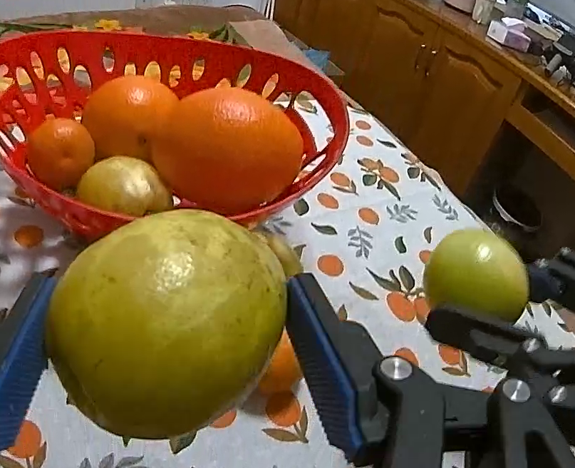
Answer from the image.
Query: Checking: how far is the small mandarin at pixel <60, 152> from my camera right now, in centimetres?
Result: 23.9cm from the camera.
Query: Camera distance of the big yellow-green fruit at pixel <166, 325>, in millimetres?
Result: The depth is 86mm.
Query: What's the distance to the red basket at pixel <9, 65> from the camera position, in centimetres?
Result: Looks like 24.4cm.
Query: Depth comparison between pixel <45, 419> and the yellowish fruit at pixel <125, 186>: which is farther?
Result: Probably the yellowish fruit at pixel <125, 186>.
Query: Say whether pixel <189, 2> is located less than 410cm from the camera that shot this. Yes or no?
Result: yes
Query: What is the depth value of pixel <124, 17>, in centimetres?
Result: It's about 121.0cm away.
